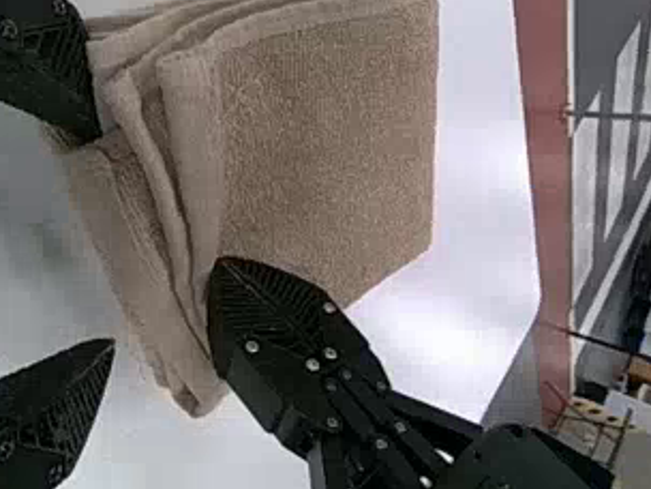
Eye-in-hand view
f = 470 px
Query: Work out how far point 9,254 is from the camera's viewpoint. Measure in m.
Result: Around 0.176 m.
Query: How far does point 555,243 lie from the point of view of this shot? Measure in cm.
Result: Around 390.2 cm.
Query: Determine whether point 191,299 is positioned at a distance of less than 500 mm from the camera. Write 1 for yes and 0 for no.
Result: 1
